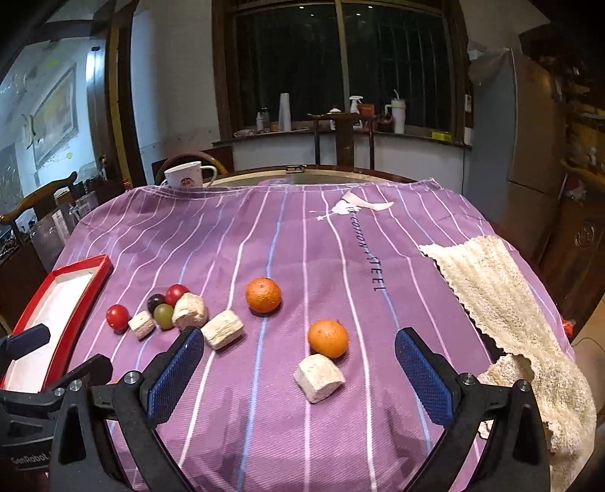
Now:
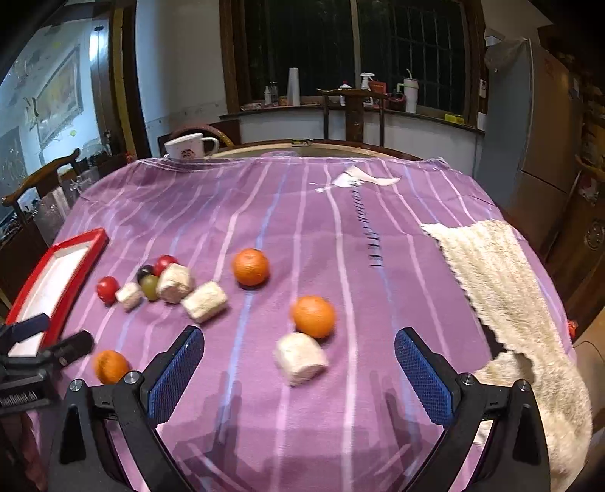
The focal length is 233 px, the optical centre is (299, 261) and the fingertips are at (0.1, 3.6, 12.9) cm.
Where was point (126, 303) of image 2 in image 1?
[138, 331]
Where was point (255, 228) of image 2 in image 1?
[261, 257]
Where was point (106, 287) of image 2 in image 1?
[116, 315]
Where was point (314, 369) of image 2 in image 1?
[333, 387]
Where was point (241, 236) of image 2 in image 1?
[248, 265]
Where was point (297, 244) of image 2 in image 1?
[304, 272]
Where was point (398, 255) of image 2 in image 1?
[399, 277]
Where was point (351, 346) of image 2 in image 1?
[364, 364]
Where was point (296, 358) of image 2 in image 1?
[316, 377]
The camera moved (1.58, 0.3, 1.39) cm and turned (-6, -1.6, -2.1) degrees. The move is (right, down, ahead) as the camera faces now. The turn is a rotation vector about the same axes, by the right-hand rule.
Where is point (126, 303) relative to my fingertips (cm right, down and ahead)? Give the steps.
Match in image 1: (138, 331)
Lens distortion: too large to triangulate
Depth ≈ 19.3 cm
Right of the camera ≈ -18.2 cm
Down from the camera ≈ 4.5 cm
Offset = (right, down, depth) - fingertips = (-18.2, 4.5, 19.3) - (0.1, 3.6, 12.9) = (-18.3, 0.9, 6.4) cm
If I closed now, would that point be between the fingertips? no
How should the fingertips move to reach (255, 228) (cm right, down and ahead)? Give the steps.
Match in image 1: (261, 257)
Lens distortion: too large to triangulate
Depth ≈ 28.1 cm
Right of the camera = (x - centre x) · depth / focal length = (255 - 299) · 28.1 / 233 = -5.3 cm
Down from the camera = (y - centre y) · depth / focal length = (228 - 261) · 28.1 / 233 = -4.0 cm
Offset = (right, down, depth) - fingertips = (-5.3, -4.0, 28.1) - (0.1, 3.6, 12.9) = (-5.4, -7.6, 15.2) cm
If I closed now, would that point be between the fingertips? no
